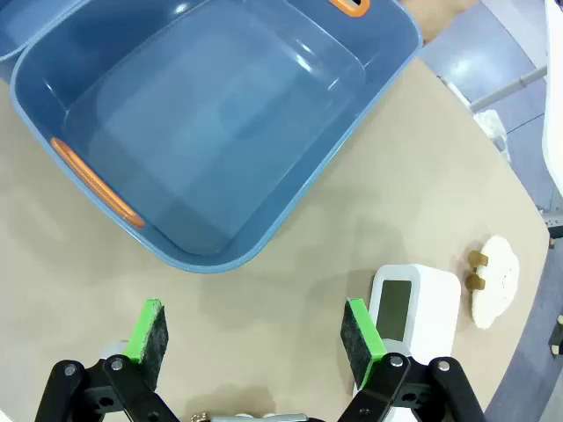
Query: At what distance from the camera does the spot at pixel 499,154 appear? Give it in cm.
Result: ~36.0 cm.
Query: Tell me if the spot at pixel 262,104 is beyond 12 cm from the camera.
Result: Yes.
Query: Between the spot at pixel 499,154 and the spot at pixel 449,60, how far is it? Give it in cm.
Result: ~133.1 cm.
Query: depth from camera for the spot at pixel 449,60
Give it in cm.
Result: ~133.4 cm.
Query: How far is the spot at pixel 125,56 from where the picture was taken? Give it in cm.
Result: ~23.9 cm.
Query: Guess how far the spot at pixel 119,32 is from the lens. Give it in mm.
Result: ~207 mm.
